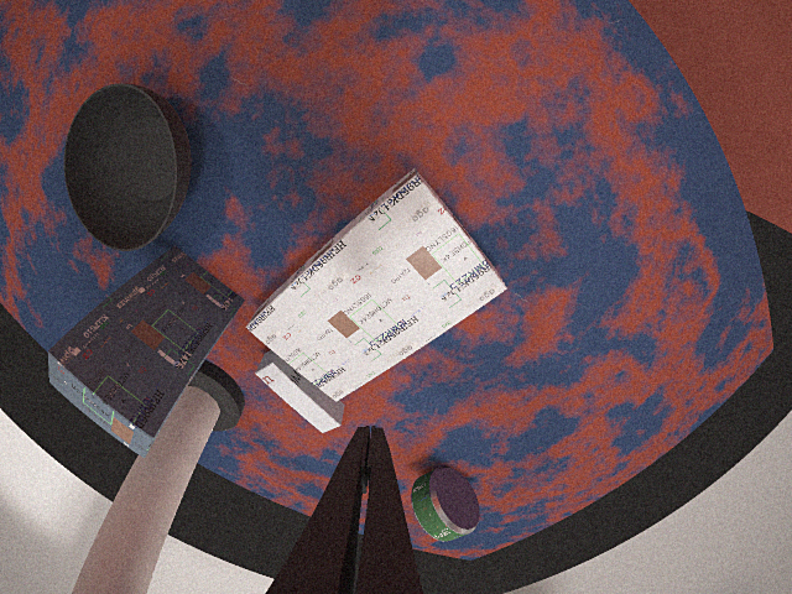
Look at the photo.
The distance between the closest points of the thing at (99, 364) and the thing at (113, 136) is 1.6 centimeters.
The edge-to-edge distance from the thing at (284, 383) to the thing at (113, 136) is 12.9 centimeters.
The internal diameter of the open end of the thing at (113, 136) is 11.1 centimeters.
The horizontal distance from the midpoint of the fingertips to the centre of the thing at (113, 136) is 20.3 centimeters.
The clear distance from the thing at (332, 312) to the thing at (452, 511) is 14.4 centimeters.
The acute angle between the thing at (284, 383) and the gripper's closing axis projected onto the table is 55°.
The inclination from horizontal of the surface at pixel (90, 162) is 61°.
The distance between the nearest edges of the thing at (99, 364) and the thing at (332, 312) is 1.3 centimeters.
